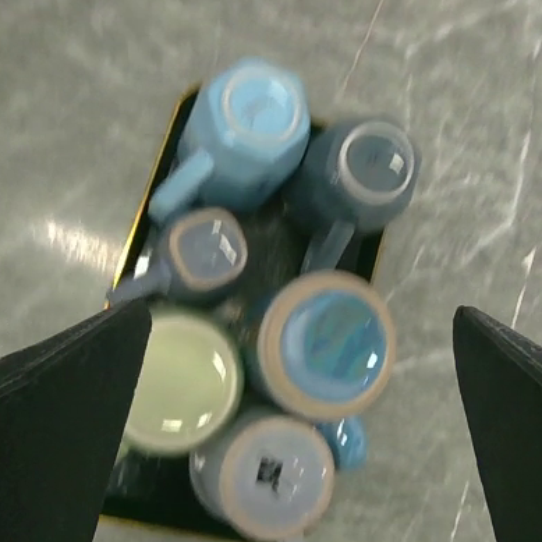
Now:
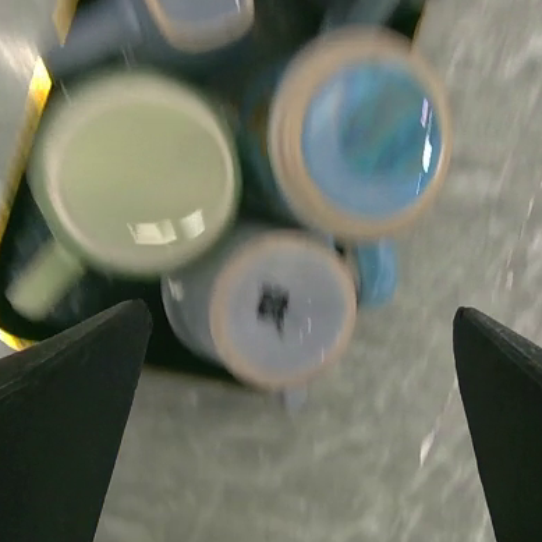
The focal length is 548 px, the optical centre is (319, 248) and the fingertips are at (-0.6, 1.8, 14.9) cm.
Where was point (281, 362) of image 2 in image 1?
[275, 518]
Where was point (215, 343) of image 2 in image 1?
[224, 504]
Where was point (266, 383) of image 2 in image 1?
[265, 538]
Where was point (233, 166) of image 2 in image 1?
[236, 370]
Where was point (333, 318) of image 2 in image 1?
[316, 479]
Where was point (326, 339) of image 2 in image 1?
[310, 497]
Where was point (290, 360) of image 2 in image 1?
[283, 516]
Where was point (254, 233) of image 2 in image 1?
[253, 416]
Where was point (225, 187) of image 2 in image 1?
[230, 385]
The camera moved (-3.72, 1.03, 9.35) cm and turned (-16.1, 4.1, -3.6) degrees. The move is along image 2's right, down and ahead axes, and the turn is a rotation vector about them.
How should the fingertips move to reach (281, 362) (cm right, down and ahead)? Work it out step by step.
Match in image 1: (275, 518)
Lens distortion: small
Corrected for the turn = (275, 518) rotated by (16.1, -4.1, 3.6) degrees = (230, 343)
Shift in x = 230 - 281 = -51 px
Pixels from centre = 230 - 319 = -89 px
Depth = (focal length · move right - pixels from centre · move ahead) / shift = (548 · (-3.72) - (-89) · 9.35) / (-51) = (-2038.56 - (-832.15)) / (-51) = -1206.41 / (-51) = 23.7 cm
Right of the camera = (x - centre x) · depth / focal length = (281 - 319) · 23.7 / 548 = -1.6 cm
Down from the camera = (y - centre y) · depth / focal length = (362 - 248) · 23.7 / 548 = 4.9 cm
From the fingertips = (right, down, depth) - fingertips = (-1.6, 4.9, 23.7) - (-0.6, 1.8, 14.9) = (-1.0, 3.1, 8.8) cm
Between the fingers? no
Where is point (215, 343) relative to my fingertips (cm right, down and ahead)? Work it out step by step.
Match in image 1: (224, 504)
Lens distortion: small
Corrected for the turn = (224, 504) rotated by (16.1, -4.1, 3.6) degrees = (182, 330)
Shift in x = 182 - 215 = -33 px
Pixels from centre = 182 - 319 = -137 px
Depth = (focal length · move right - pixels from centre · move ahead) / shift = (548 · (-3.72) - (-137) · 9.35) / (-33) = (-2038.56 - (-1280.95)) / (-33) = -757.61 / (-33) = 23.0 cm
Right of the camera = (x - centre x) · depth / focal length = (215 - 319) · 23.0 / 548 = -4.4 cm
Down from the camera = (y - centre y) · depth / focal length = (343 - 248) · 23.0 / 548 = 4.0 cm
From the fingertips = (right, down, depth) - fingertips = (-4.4, 4.0, 23.0) - (-0.6, 1.8, 14.9) = (-3.8, 2.2, 8.1) cm
Between the fingers? no
